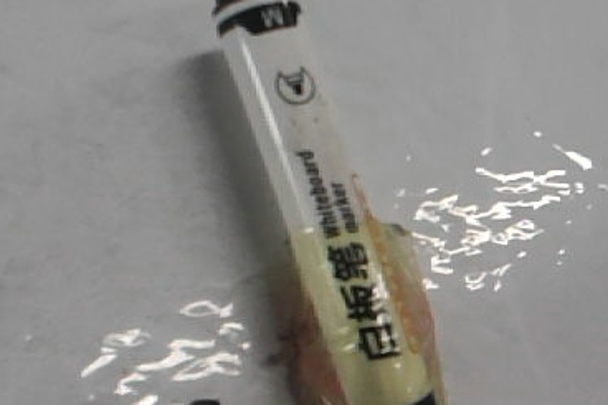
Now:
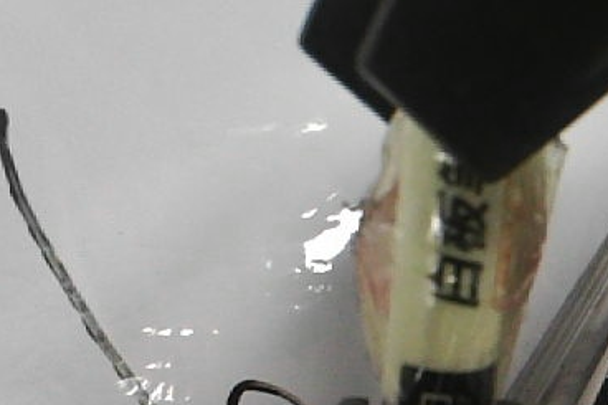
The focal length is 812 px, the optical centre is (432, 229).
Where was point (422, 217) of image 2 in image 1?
moved
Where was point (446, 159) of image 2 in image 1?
moved
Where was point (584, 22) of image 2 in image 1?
moved
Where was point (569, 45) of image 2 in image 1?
moved
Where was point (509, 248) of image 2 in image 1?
moved
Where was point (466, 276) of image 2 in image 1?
moved
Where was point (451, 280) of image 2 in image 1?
moved
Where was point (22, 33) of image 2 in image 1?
out of view
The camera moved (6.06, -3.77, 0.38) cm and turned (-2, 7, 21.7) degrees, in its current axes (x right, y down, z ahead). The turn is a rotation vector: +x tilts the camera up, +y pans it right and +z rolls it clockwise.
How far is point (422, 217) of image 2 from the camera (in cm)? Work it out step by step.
In image 1: it moved, so can't triangulate
Estimated depth ~ 9.1 cm
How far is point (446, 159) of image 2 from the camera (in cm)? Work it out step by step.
In image 1: it moved, so can't triangulate
Estimated depth ~ 8.9 cm
